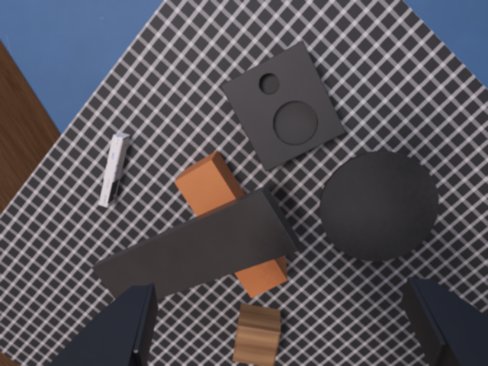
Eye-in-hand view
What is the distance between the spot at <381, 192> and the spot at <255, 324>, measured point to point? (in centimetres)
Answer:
approx. 13.7 cm
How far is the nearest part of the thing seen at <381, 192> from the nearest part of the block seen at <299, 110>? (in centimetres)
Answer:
approx. 2.7 cm
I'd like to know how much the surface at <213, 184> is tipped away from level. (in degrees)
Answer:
approx. 0 degrees
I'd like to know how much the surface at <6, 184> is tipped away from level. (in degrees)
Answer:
approx. 90 degrees
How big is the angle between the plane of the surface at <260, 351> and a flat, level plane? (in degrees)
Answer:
approx. 0 degrees
